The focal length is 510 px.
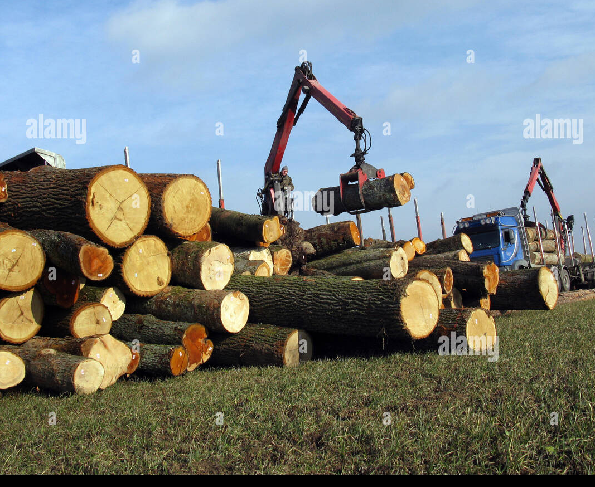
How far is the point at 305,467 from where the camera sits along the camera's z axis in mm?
3392

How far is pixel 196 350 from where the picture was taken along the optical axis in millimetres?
6672

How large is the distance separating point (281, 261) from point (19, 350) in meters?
4.90

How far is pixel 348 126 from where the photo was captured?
10768mm

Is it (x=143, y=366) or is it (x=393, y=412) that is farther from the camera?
(x=143, y=366)

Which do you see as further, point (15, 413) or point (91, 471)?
point (15, 413)

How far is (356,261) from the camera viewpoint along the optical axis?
31.0 feet

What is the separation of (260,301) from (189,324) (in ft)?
3.60

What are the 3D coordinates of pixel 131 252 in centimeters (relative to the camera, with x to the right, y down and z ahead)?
(-218, 11, 670)

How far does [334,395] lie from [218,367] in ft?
8.58

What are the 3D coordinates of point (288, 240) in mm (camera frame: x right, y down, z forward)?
(-188, -63, 10147)

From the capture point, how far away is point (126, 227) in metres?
6.43

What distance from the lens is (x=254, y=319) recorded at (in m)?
7.37

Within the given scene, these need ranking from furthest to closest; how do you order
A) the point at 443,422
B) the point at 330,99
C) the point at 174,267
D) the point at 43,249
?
the point at 330,99, the point at 174,267, the point at 43,249, the point at 443,422

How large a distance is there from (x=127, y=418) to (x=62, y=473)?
1028 millimetres

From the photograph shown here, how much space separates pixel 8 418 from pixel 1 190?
322cm

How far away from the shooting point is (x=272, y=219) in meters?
9.47

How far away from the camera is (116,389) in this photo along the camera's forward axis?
18.9 feet

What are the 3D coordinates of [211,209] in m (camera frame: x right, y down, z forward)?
(-1.32, -0.52, 7.79)

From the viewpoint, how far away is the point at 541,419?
3772 millimetres

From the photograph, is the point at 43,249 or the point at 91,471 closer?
the point at 91,471
